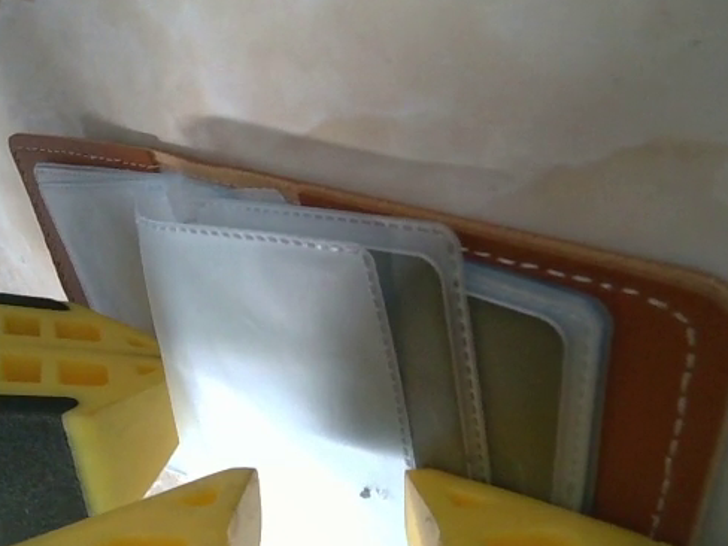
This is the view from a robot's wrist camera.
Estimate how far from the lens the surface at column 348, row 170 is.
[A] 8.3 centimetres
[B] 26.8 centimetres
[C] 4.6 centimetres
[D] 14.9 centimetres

A

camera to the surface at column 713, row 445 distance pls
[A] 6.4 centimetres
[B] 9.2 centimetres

A

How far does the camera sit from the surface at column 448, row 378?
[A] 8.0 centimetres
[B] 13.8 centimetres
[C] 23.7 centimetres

A

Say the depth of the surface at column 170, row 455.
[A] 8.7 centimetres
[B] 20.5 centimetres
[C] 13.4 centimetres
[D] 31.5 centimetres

C

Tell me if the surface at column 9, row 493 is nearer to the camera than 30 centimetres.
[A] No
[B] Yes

B

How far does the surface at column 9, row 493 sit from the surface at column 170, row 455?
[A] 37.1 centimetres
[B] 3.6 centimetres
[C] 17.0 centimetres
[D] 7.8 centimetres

B

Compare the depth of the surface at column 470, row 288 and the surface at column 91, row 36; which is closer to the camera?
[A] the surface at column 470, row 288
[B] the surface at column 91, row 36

A

